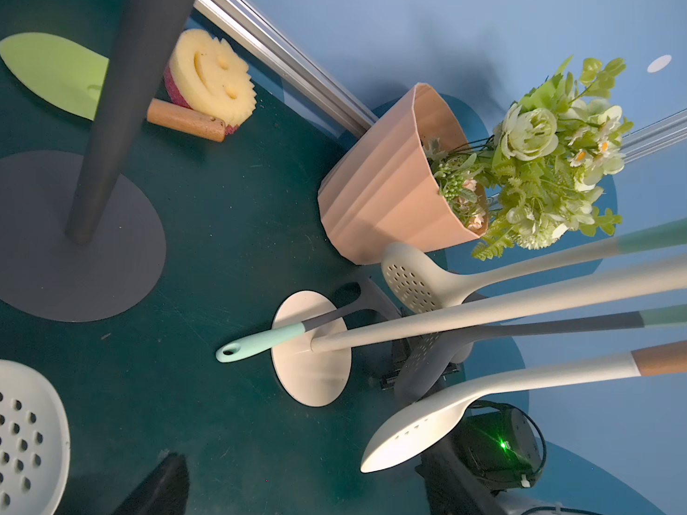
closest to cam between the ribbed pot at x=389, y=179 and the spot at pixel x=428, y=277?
Closer: the spot at pixel x=428, y=277
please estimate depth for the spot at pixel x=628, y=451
Maybe 0.552 m.
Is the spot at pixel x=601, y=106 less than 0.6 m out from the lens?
yes
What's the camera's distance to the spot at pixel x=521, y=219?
Approximately 0.368 m.
